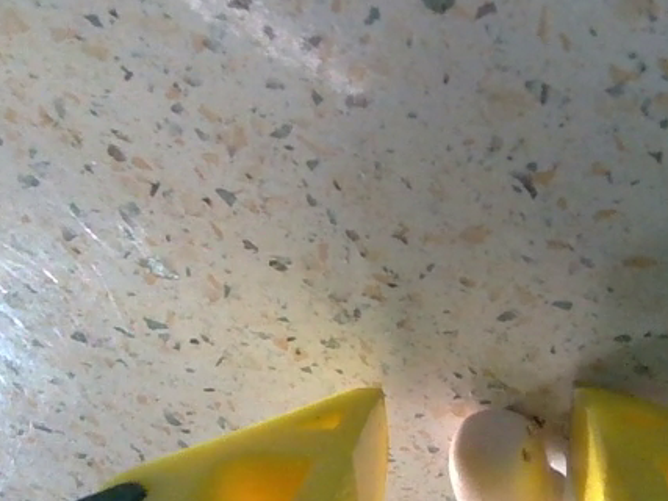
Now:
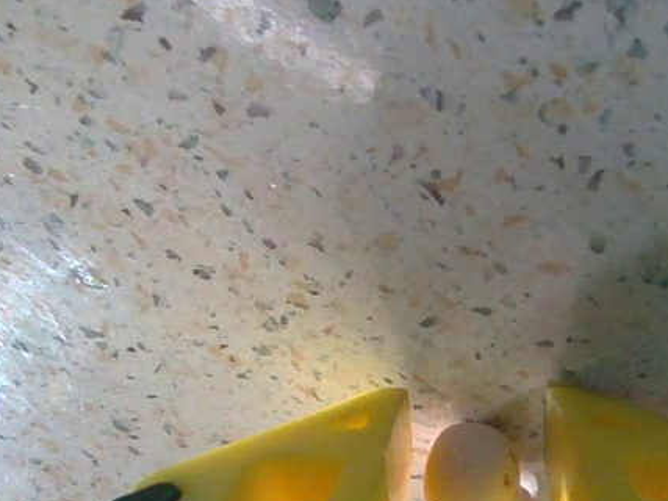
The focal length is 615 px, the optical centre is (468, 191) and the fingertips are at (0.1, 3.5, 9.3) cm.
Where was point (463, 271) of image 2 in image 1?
[548, 265]
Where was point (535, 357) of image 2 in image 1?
[611, 352]
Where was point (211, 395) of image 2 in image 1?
[272, 389]
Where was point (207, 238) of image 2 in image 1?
[287, 229]
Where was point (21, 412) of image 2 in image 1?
[71, 405]
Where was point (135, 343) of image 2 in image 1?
[199, 335]
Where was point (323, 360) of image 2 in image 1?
[392, 354]
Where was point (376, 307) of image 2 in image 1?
[454, 300]
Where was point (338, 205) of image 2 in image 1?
[428, 197]
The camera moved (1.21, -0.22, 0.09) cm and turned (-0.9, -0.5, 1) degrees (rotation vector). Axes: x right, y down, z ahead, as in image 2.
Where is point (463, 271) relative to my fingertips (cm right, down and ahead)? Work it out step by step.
In image 1: (548, 265)
Lens distortion: small
Corrected for the turn = (548, 265) rotated by (0.9, 0.5, -1) degrees = (555, 254)
Disparity in x = 555 - 463 = 92 px
Pixels from centre = 555 - 468 = 87 px
Depth = (focal length * move right - pixels from centre * move ahead) / disparity = (615 * 1.21 - 87 * 0.09) / 92 = (744.15 - 7.83) / 92 = 736.32 / 92 = 8.0 cm
Right of the camera = (x - centre x) * depth / focal length = (463 - 468) * 8.0 / 615 = -0.1 cm
Down from the camera = (y - centre y) * depth / focal length = (271 - 191) * 8.0 / 615 = 1.0 cm
From the fingertips = (right, down, depth) - fingertips = (-0.1, 1.0, 8.0) - (0.1, 3.5, 9.3) = (-0.2, -2.5, -1.3) cm
Between the fingers? no
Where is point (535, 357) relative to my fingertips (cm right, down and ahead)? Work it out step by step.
In image 1: (611, 352)
Lens distortion: small
Corrected for the turn = (611, 352) rotated by (0.9, 0.5, -1) degrees = (619, 339)
Disparity in x = 619 - 535 = 84 px
Pixels from centre = 619 - 468 = 151 px
Depth = (focal length * move right - pixels from centre * move ahead) / disparity = (615 * 1.21 - 151 * 0.09) / 84 = (744.15 - 13.59) / 84 = 730.56 / 84 = 8.7 cm
Right of the camera = (x - centre x) * depth / focal length = (535 - 468) * 8.7 / 615 = 0.9 cm
Down from the camera = (y - centre y) * depth / focal length = (357 - 191) * 8.7 / 615 = 2.3 cm
From the fingertips = (right, down, depth) - fingertips = (0.9, 2.3, 8.7) - (0.1, 3.5, 9.3) = (0.8, -1.2, -0.6) cm
Between the fingers? maybe
